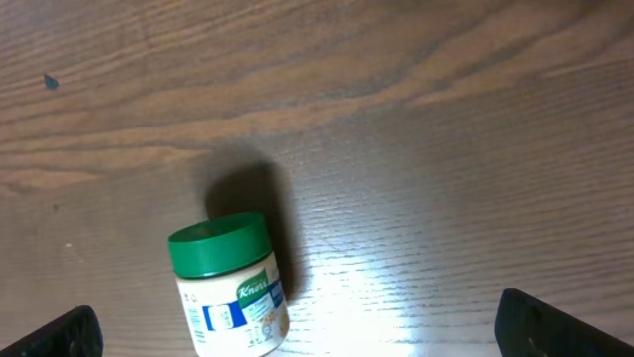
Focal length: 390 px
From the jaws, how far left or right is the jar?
3.9 cm left
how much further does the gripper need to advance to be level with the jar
About 12.1 cm
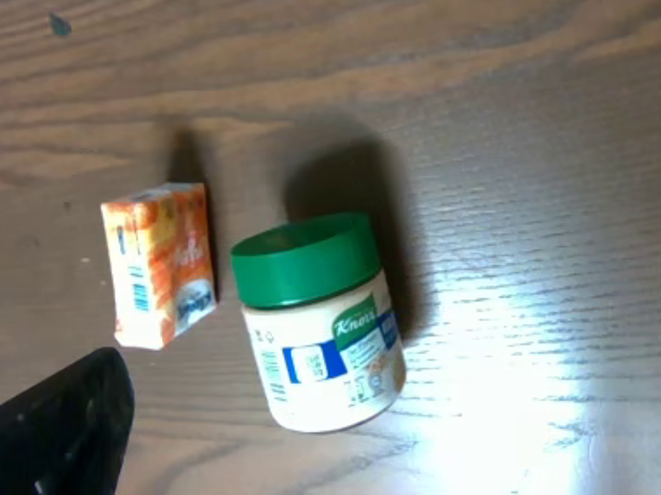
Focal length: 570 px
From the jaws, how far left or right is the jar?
3.7 cm left
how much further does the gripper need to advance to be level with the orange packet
About 16.9 cm
